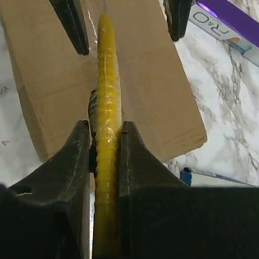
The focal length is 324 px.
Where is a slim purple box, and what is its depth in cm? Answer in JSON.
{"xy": [239, 28], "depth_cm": 50.6}
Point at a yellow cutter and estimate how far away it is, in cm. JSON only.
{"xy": [105, 77], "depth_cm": 13.5}
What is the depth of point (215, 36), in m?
0.546
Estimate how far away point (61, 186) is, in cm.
8.0
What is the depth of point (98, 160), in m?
0.115
